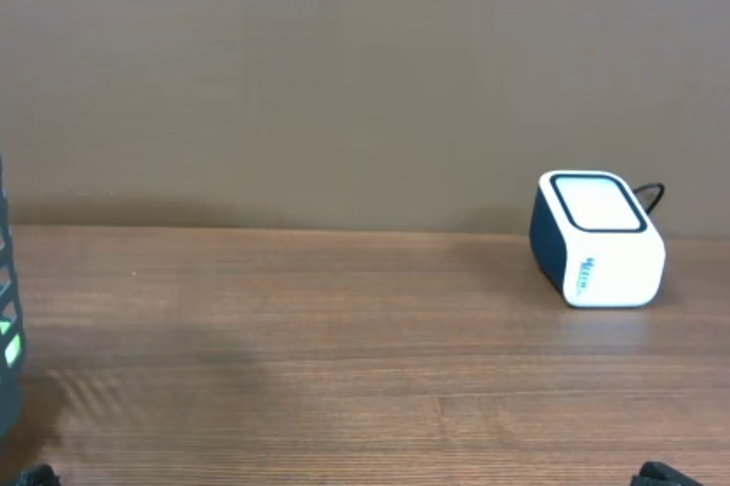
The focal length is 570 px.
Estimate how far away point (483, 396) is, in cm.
39.0
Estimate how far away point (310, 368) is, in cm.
41.1
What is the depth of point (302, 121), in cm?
58.0
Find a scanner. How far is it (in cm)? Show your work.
Position in the image: (596, 241)
Edge pixels: (530, 239), (662, 239)
Size in pixels = 662 - 530 = 132 px
Real size ~ 11.4 cm
Depth = focal length * real size / size in pixels = 570 * 11.4 / 132 = 49.2 cm
